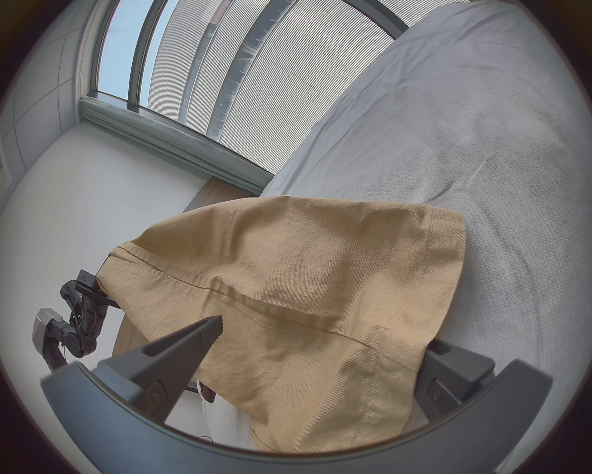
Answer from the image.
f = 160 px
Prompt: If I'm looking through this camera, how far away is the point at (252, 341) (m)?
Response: 0.117 m.

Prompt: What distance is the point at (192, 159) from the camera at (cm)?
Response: 109.9 cm.

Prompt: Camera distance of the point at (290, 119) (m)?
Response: 0.960 m.

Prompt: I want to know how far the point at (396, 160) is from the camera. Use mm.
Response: 154 mm.

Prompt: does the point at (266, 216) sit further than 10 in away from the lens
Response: Nope.

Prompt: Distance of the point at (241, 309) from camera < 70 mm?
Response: Nope.

